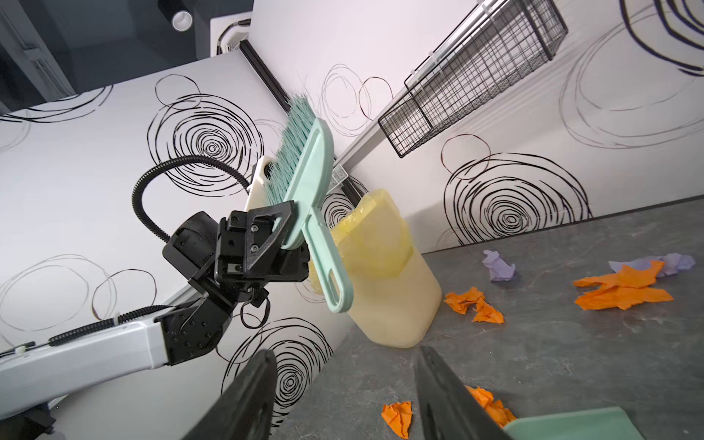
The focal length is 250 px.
> If motion from the mint-green dustpan @ (605, 424)'s position to the green brush @ (301, 167)'s position continued one more equal step, would it end up to the right or left of the green brush @ (301, 167)? Return JSON.
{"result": "left"}
> Looking from the camera, where would a wedge on the green brush @ (301, 167) stop it from drifting sideways into the mint-green dustpan @ (605, 424), left or right? Return JSON.
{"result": "right"}
